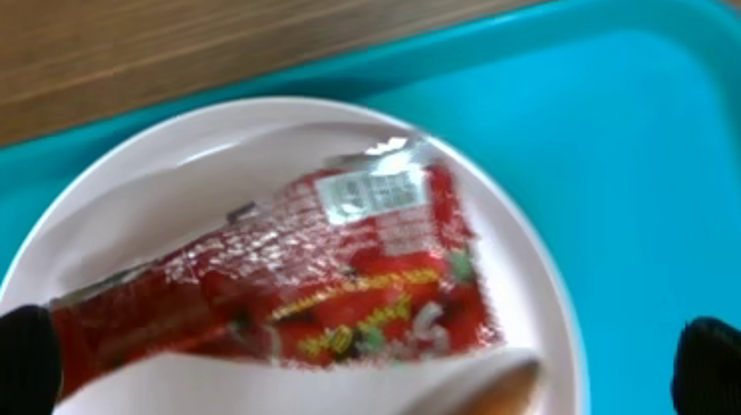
Q1. Range to the white plate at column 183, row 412 (cm)? Leave out the unit.
A1. 21.7

Q2. Distance the end effector must still advance to draw level with the red wrapper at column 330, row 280 (cm)? Leave out the unit.
A2. 7.9

Q3. Which way is the red wrapper from the gripper, left or right?
A3. left

Q4. Is the tool tip left of the white plate? (Y/N)
A4. N

Q5. how about the white plate, up or down from the gripper axis in the gripper cam?
A5. down

